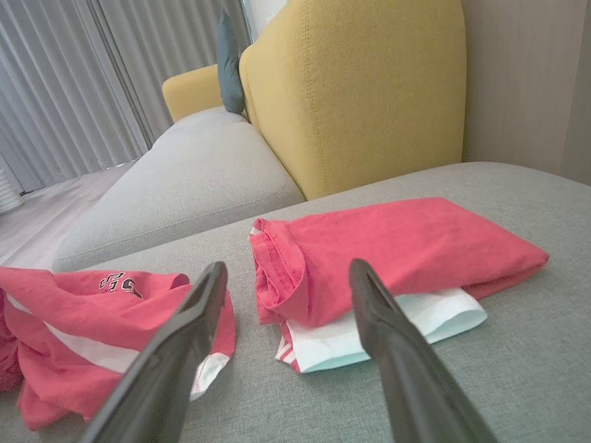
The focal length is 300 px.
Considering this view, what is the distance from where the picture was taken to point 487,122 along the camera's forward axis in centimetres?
55.7

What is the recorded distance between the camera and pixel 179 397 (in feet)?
0.21

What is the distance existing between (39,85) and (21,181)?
43.87 inches

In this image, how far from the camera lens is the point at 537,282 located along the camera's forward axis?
0.736ft

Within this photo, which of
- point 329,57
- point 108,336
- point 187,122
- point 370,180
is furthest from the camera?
point 187,122

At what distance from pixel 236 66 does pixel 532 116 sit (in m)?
1.55

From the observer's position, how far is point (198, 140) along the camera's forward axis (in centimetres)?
125.6

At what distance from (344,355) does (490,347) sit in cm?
9.3

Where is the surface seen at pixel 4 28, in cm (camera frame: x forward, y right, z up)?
(282.7, -282.6, 188.7)

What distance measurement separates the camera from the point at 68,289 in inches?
10.77

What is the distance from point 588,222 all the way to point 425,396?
0.33m

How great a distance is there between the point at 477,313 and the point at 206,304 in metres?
0.18

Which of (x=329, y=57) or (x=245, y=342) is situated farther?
(x=329, y=57)

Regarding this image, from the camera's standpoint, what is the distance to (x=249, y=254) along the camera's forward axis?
1.094 ft

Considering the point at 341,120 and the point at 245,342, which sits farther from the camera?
the point at 341,120

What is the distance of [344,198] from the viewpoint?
454mm

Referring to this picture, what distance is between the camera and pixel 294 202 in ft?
2.16

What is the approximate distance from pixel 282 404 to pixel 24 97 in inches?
168.62

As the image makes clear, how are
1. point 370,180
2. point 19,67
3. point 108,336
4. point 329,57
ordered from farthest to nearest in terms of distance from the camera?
point 19,67, point 370,180, point 329,57, point 108,336

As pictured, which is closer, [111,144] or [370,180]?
[370,180]

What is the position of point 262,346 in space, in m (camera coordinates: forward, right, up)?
(0.216, -0.024, -0.092)

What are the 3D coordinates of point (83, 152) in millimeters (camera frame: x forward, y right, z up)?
(3425, -2434, 798)

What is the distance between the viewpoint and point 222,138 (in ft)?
3.83
